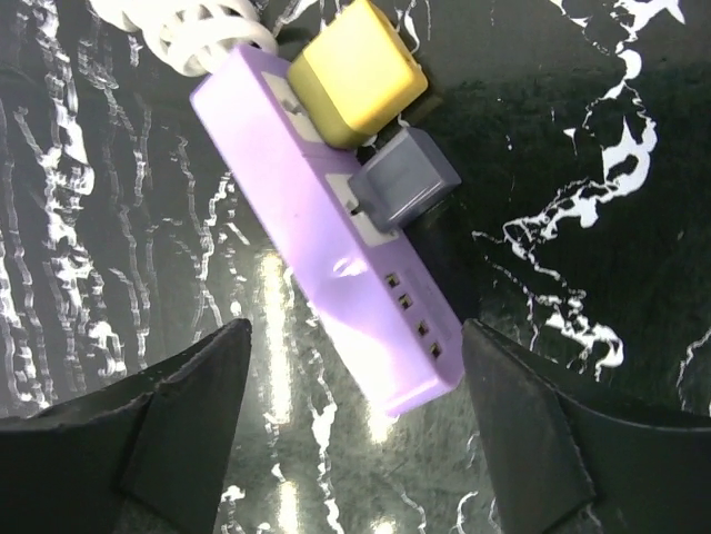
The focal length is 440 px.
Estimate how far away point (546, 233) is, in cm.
17.5
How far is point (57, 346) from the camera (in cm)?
35.4
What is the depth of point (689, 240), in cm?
15.4
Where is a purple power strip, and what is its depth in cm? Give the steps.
Pixel: (389, 319)
Endpoints: (227, 59), (435, 397)
Span in pixels = sqrt((435 - 227)^2 + (397 - 59)^2) = 397 px
True span ≈ 14.9 cm
Depth = focal length * true span / span in pixels = 440 * 14.9 / 397 = 16.5 cm
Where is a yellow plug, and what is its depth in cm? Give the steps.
Pixel: (357, 75)
Endpoints: (320, 34), (388, 121)
Span in pixels = sqrt((388 - 320)^2 + (121 - 34)^2) = 110 px
True span ≈ 4.3 cm
Depth = focal length * true span / span in pixels = 440 * 4.3 / 110 = 17.2 cm
